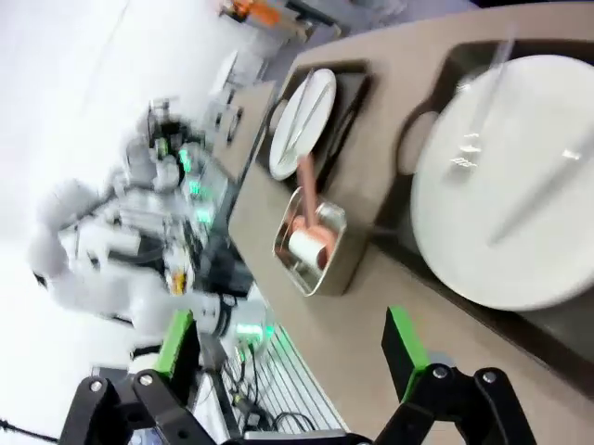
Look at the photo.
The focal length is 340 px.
sensor-to-spot at (511, 423) distance - 2.6 in
the spot at (303, 339) depth from viewpoint - 21.0 in
point-to-point distance the spot at (511, 423)–the spot at (414, 180) - 14.6 in
the spot at (225, 47)–the spot at (378, 146) distance - 175.0 in
the spot at (30, 292)–the spot at (303, 339) distance - 186.6 in
closer: the spot at (30, 292) or the spot at (378, 146) - the spot at (378, 146)
z offset the spot at (80, 57) from the spot at (414, 180) - 113.4 in
distance camera to the spot at (225, 47) - 161.3 in
